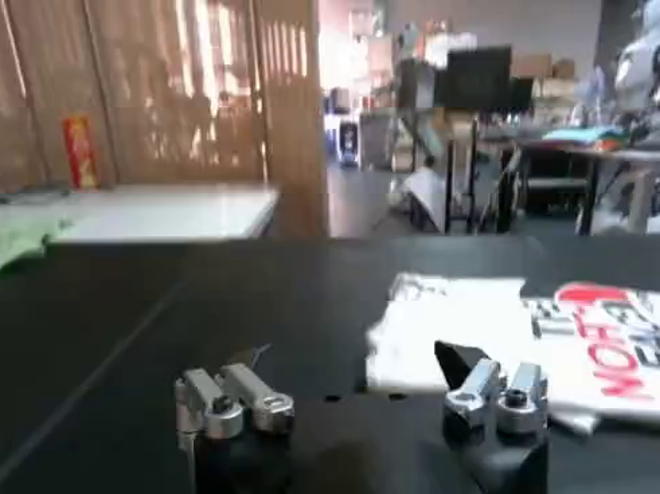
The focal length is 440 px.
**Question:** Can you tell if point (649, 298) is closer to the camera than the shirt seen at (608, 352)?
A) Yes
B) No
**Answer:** B)

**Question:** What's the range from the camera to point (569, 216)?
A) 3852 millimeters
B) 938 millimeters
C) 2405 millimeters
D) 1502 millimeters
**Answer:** A)

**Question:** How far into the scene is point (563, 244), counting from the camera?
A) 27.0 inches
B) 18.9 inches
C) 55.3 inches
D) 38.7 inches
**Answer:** A)

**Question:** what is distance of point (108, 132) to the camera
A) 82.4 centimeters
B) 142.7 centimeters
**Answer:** B)

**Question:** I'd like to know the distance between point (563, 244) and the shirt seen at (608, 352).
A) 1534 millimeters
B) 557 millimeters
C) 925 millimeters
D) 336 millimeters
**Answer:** D)

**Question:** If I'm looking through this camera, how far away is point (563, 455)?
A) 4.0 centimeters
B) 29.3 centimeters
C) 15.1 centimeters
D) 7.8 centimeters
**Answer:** B)

